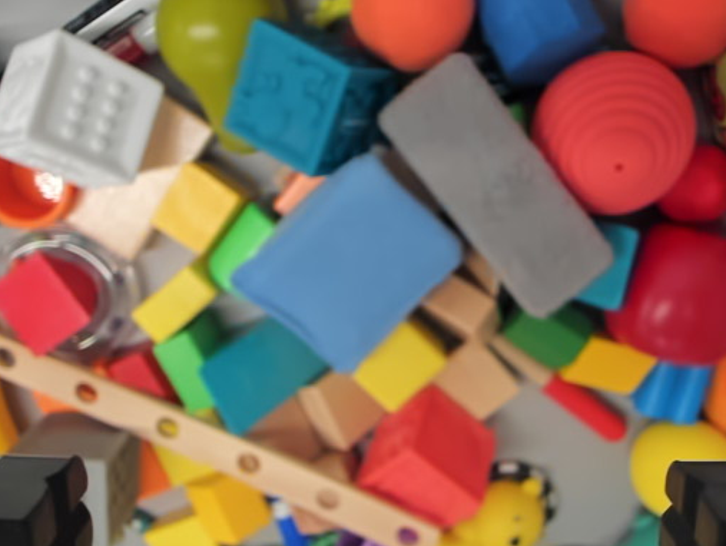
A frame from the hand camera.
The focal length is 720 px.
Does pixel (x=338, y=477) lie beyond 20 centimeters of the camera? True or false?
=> true
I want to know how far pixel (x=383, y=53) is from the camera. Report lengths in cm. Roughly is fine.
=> Approximately 35 centimeters.
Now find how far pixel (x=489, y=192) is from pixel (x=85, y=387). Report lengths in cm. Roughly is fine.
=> I get 26 centimeters.
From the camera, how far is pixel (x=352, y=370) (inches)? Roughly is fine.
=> The camera is 15 inches from pixel (x=352, y=370).
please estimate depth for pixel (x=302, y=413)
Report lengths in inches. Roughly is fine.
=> Close to 17 inches.
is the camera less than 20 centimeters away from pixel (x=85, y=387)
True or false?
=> false
